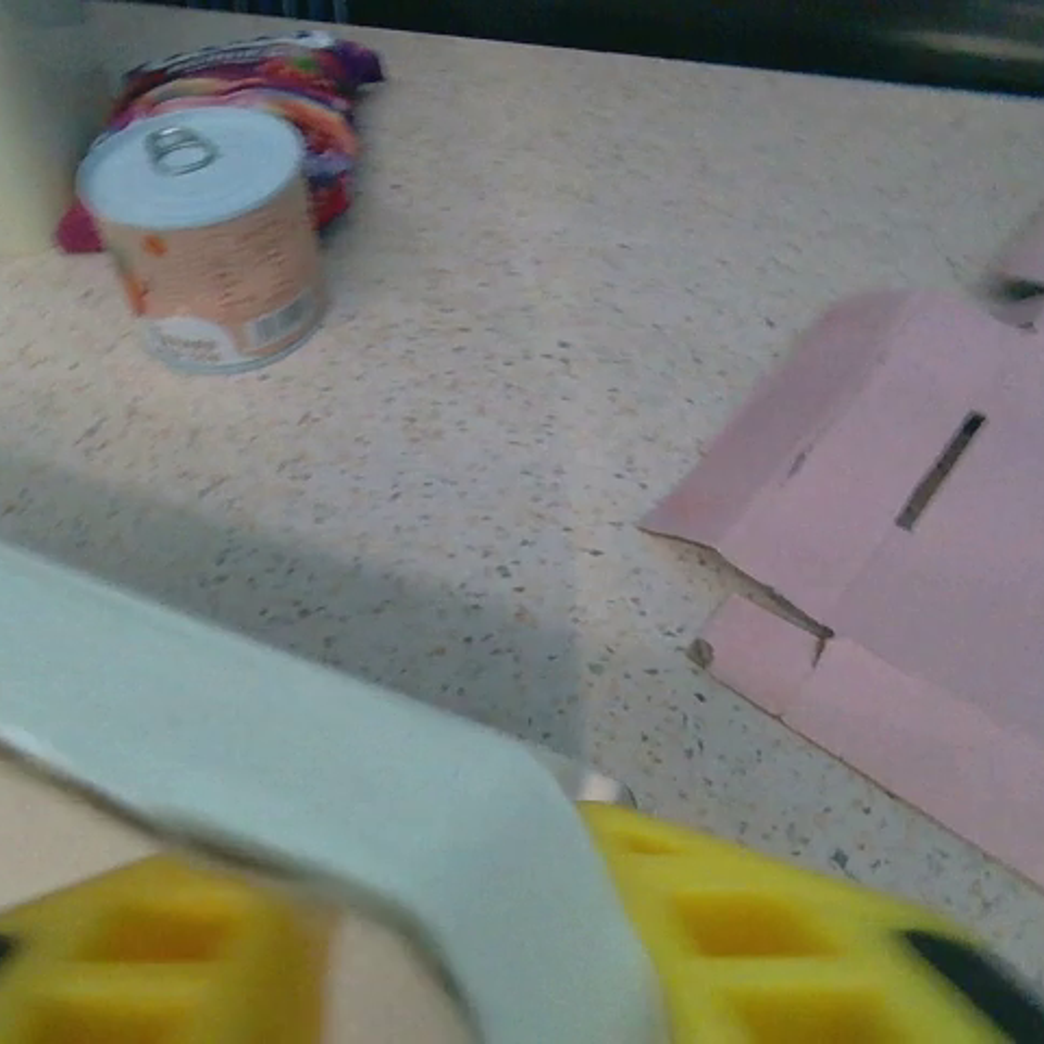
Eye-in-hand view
With columns numbered from the right edge, is the column shift that would bring the pink cardboard at (966, 684) to the centre negative or positive?
Answer:
positive
In an unaltered print of this photo, which half, left or right, should you tell a friend to check for the part of the pink cardboard at (966, 684)?
Answer:
right
